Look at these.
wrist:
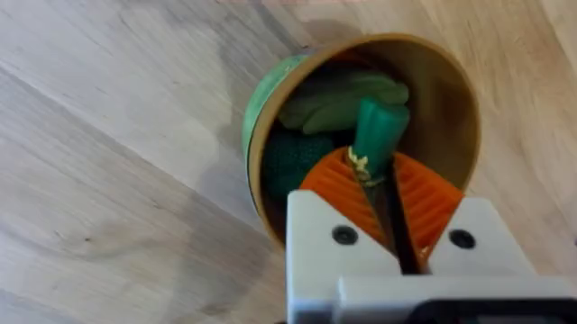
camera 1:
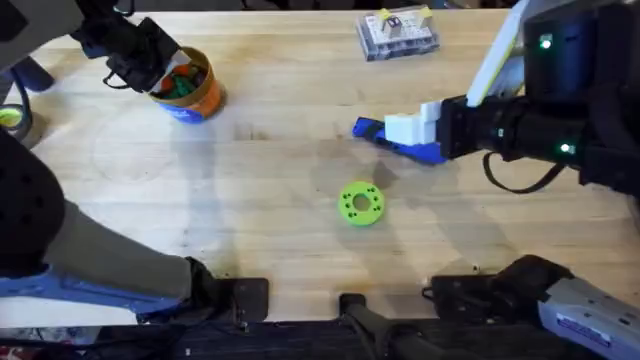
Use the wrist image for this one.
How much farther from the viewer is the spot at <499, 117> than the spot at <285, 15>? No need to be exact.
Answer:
About 80 millimetres
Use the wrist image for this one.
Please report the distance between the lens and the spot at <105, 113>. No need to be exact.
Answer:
About 214 millimetres
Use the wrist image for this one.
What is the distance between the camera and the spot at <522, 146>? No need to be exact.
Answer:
About 325 millimetres
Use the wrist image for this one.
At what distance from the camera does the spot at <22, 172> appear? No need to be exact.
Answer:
About 210 millimetres
